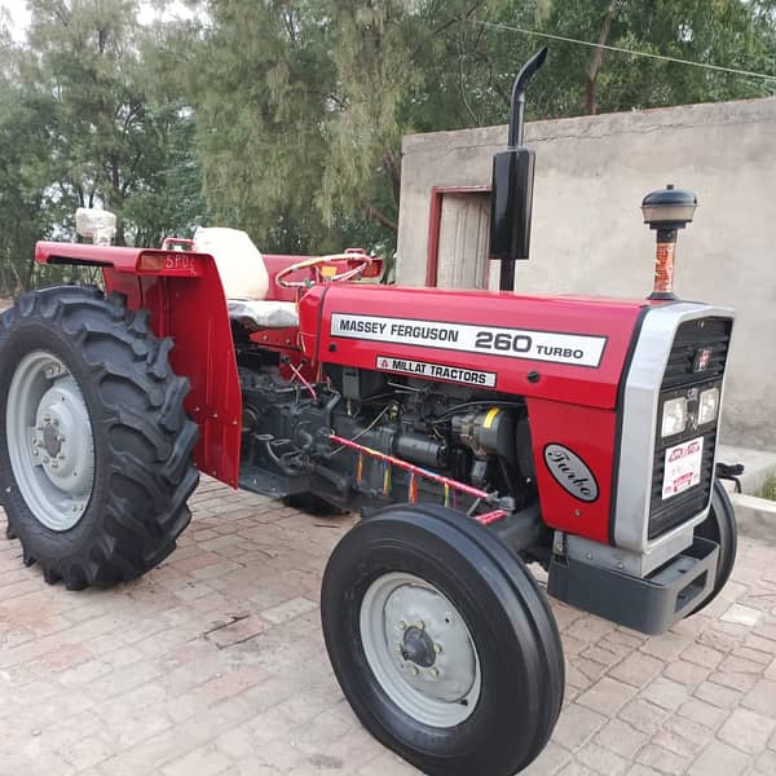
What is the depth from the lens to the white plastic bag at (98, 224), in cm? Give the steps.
Edges: (75, 228), (116, 228)
True size across the line of sight ≈ 19.2 cm
Apparent size = 116 - 75 = 41 px
Focal length ≈ 740 px
Distance from the camera = focal length * true size / apparent size = 740 * 19.2 / 41 = 346.5 cm
